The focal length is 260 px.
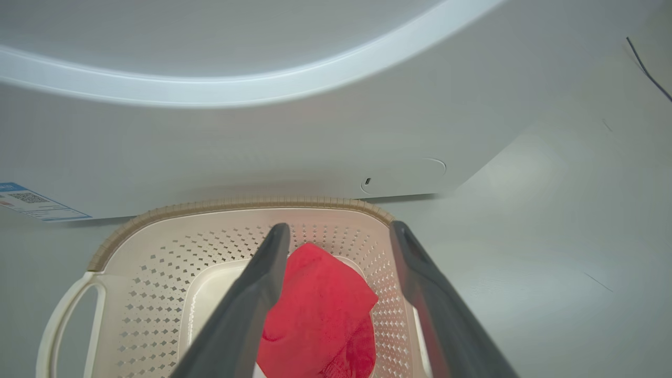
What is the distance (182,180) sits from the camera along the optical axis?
0.734ft

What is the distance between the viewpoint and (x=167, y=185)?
0.227 metres

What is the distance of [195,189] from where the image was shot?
0.778 ft

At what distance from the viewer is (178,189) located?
9.23 inches
